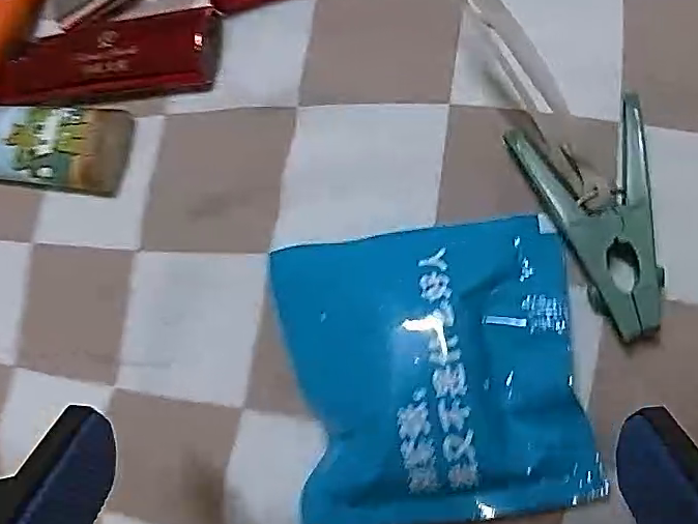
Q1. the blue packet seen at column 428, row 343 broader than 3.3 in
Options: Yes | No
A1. No

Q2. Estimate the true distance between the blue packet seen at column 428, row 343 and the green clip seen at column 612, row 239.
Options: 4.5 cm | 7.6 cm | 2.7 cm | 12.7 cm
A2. 4.5 cm

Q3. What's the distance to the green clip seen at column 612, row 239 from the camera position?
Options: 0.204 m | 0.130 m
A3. 0.130 m

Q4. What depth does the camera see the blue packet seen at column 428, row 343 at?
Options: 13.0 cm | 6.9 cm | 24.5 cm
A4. 13.0 cm

